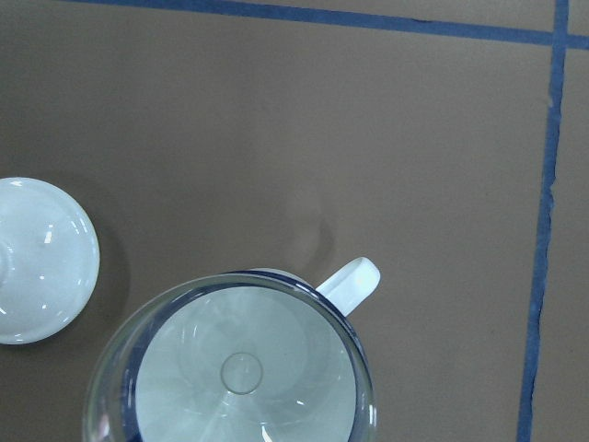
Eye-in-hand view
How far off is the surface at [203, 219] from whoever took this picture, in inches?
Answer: 11.5 inches
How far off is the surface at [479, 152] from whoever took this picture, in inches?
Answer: 11.4 inches
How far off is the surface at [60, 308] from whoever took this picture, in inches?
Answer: 11.2 inches
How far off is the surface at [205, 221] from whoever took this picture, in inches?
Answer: 11.5 inches
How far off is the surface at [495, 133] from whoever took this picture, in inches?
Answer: 11.4 inches
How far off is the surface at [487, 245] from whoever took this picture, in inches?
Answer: 11.4 inches
